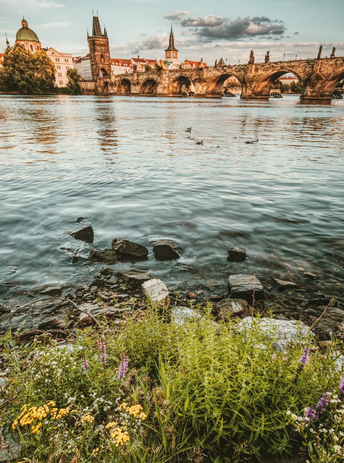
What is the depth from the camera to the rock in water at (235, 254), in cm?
536.3
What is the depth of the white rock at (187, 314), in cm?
326.4
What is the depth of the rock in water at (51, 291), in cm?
427.0
